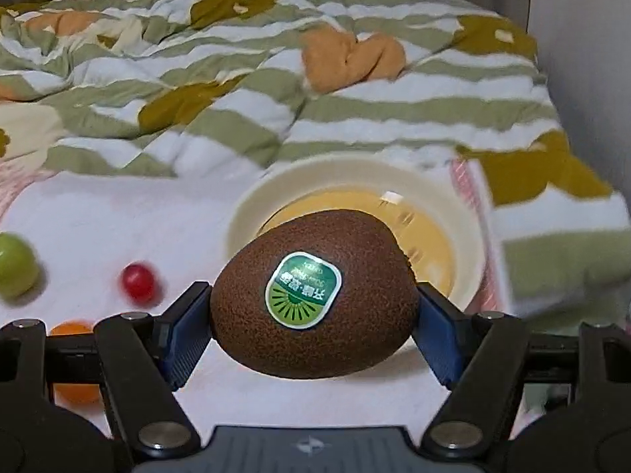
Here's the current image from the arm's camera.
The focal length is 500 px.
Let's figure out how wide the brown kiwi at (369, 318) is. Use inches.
roughly 2.1 inches
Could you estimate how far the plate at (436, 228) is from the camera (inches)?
Maybe 16.0 inches.
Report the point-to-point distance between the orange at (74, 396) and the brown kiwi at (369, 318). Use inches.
Roughly 9.8 inches in a straight line.
